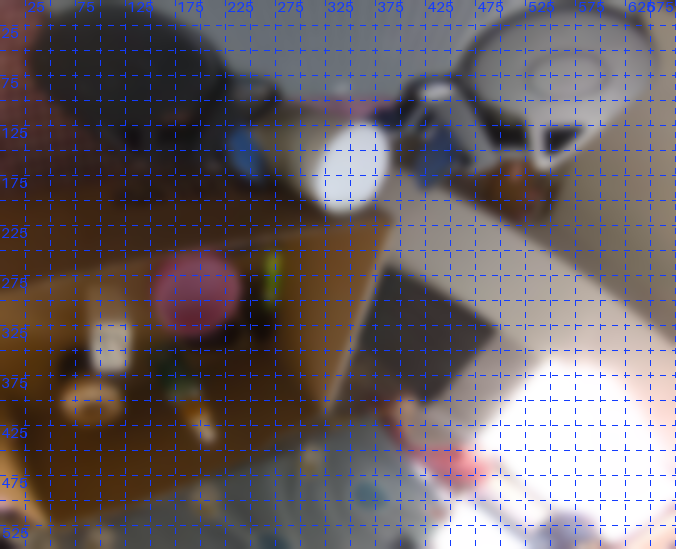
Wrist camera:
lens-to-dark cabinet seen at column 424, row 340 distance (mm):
1180
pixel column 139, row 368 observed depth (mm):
251
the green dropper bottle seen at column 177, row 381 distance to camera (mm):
237
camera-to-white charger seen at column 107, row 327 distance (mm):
169
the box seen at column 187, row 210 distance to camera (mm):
141
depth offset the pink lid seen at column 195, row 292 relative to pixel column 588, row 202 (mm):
-808
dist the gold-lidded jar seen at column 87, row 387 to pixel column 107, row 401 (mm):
23
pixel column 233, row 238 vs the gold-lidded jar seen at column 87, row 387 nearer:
pixel column 233, row 238
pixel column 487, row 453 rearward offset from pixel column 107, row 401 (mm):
1333
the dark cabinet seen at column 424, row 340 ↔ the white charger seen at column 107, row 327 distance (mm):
1138
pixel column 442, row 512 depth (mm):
1279
